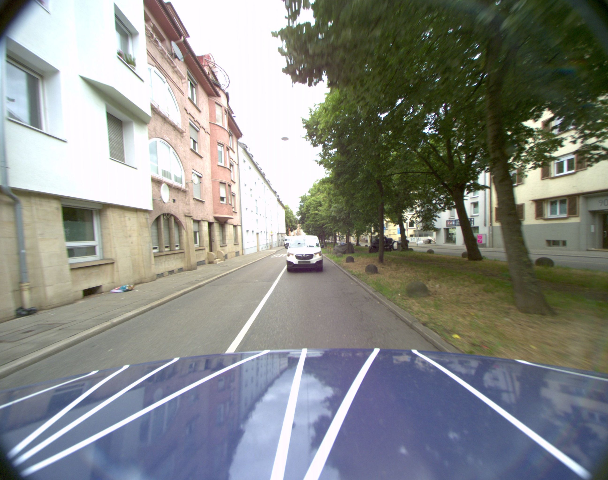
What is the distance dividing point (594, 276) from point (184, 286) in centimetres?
1403

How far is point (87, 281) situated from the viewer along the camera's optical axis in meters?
6.42

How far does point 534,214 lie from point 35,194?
27.5 m

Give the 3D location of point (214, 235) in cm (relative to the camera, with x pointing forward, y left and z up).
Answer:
(1721, 732, 58)

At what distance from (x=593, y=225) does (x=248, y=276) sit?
22.1 metres

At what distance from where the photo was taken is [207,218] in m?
15.9

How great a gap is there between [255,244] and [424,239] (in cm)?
3438

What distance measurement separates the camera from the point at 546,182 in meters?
16.1

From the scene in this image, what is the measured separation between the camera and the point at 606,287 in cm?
507

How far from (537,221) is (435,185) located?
11.7 meters

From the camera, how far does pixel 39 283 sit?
517 centimetres

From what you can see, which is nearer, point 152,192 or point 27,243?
point 27,243

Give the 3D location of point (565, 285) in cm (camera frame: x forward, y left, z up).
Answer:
(542, -660, -108)

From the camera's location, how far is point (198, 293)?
7730 mm

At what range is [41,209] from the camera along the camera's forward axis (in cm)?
534

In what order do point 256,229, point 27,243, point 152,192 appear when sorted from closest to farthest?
point 27,243, point 152,192, point 256,229

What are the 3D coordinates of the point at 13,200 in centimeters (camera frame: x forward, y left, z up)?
(489, 666, 96)

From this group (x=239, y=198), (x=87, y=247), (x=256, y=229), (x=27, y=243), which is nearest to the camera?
(x=27, y=243)

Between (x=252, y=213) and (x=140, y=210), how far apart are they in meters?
20.9

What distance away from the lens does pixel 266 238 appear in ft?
124

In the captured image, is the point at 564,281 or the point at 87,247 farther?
the point at 87,247

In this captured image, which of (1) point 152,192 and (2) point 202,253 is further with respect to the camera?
(2) point 202,253

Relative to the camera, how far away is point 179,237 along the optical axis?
11.5m
